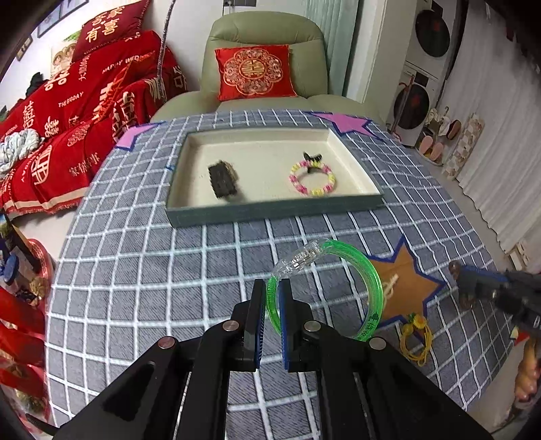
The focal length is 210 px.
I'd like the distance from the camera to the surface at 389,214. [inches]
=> Somewhere near 11.5in.
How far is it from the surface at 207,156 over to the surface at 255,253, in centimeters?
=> Just about 21.8cm.
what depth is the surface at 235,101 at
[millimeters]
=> About 869mm.
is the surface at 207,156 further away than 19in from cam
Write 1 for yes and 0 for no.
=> 0
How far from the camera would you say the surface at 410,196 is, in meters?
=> Close to 0.329m.
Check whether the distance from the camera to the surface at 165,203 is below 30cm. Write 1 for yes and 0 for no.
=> 1
